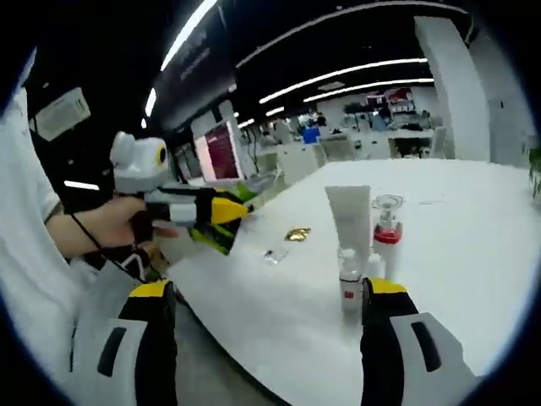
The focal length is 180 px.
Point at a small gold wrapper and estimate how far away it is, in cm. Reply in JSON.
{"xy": [297, 233], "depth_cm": 50.4}
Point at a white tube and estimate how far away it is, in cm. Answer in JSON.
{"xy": [351, 218], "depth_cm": 21.6}
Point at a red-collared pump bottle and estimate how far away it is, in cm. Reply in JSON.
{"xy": [386, 230], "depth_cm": 18.5}
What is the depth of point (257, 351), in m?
0.21
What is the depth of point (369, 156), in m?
2.04
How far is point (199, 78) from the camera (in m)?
0.47
